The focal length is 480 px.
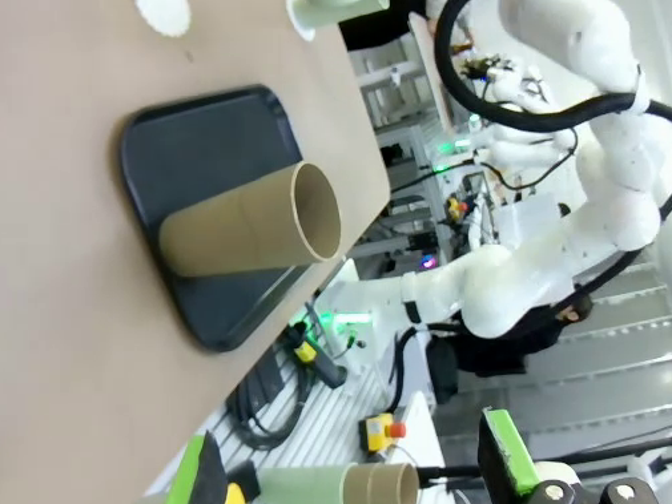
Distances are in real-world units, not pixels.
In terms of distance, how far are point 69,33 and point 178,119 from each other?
0.493 ft

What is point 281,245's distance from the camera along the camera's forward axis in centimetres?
36.7

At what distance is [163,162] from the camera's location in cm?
44.0

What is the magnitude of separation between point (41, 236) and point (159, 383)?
0.167 meters

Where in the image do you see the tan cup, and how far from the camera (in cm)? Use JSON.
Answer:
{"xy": [253, 225], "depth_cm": 37.0}

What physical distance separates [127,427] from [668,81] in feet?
14.079

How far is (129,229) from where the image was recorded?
1.306 ft

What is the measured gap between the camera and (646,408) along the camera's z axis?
3028mm

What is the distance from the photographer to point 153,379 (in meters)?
0.393

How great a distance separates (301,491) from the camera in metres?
0.683

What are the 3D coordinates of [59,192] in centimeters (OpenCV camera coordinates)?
(-21.6, -4.9, 33.2)

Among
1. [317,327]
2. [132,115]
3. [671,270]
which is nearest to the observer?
[132,115]

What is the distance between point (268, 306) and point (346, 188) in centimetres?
36.7

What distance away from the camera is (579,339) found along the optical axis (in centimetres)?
380.2

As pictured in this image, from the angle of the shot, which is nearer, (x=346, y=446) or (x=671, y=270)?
(x=346, y=446)

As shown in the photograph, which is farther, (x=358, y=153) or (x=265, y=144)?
(x=358, y=153)

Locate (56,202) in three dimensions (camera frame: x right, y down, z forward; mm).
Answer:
(-217, -40, 329)

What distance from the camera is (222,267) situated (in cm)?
40.7
